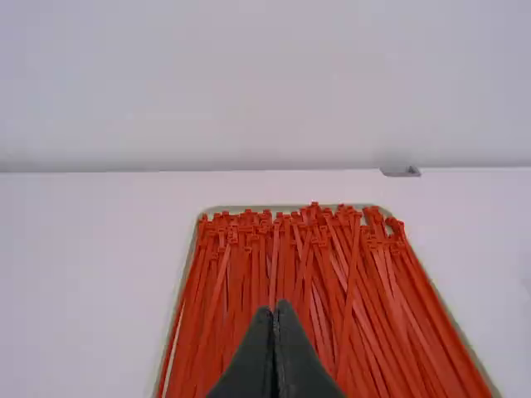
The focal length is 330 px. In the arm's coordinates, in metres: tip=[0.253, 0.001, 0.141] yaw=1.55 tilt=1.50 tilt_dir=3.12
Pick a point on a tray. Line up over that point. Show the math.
Tray: pixel (249, 207)
Where the gripper would land: below the picture
Gap right in the picture ≈ -0.034 m
Gap up in the picture ≈ 0.321 m
Picture right, in the arm's axes = (cos(yaw), sin(yaw)) = (cos(1.55), sin(1.55)) = (0.021, 1.000)
Picture up, in the arm's axes = (-sin(yaw), cos(yaw)) = (-1.000, 0.021)
Move = gap right × picture right + gap up × picture up = -0.034 × (0.021, 1.000) + 0.321 × (-1.000, 0.021) = (-0.322, -0.027) m
Goal = tip + move = (0.253, 0.001) + (-0.322, -0.027) = (-0.069, -0.026) m
Distance to move = √((-0.322)² + (-0.027)²) = 0.323 m
Lined up before the move (within 0.02 m)? 0.323 ≥ 0.02, so no
